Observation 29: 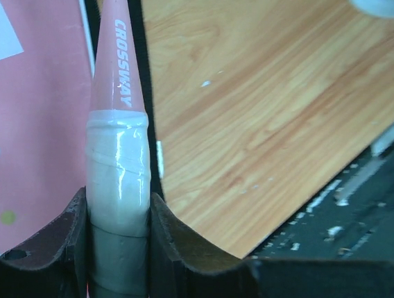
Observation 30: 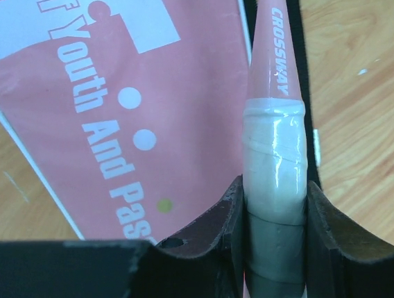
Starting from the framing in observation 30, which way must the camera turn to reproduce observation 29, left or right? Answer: right
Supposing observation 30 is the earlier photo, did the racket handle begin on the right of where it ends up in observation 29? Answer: yes
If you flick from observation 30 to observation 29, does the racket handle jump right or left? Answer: left
